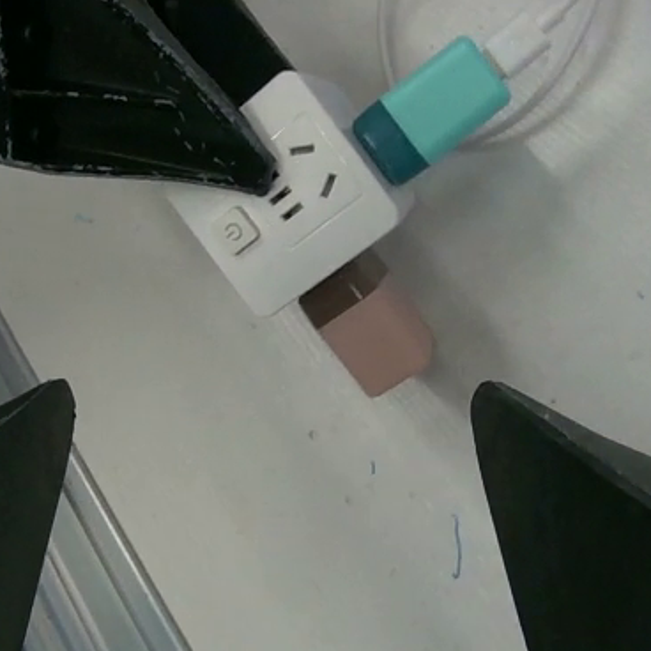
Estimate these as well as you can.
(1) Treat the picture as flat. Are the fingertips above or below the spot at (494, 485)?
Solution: The fingertips appear above the spot at (494, 485) in the picture.
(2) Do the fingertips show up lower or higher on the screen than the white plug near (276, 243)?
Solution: In the photo, the fingertips appear lower than the white plug near (276, 243).
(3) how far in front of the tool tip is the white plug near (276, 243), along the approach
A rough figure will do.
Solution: 8 cm or so.
